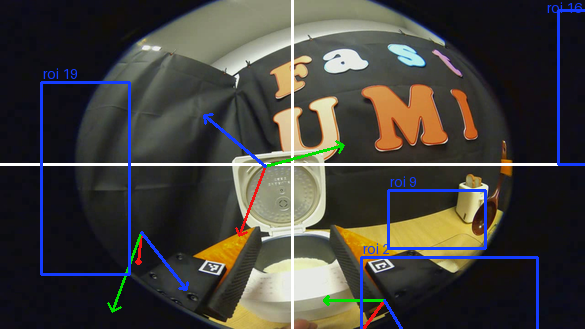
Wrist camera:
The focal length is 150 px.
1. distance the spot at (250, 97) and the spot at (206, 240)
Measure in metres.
0.996 metres.
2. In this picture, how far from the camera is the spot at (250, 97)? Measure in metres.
0.853 metres.
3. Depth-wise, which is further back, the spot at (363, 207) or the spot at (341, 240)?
The spot at (363, 207).
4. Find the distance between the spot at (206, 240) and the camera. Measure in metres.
0.537 metres.
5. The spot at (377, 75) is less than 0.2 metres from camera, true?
No.
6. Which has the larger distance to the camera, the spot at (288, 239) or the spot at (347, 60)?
The spot at (347, 60).
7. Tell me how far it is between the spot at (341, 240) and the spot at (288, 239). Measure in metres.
0.296 metres.
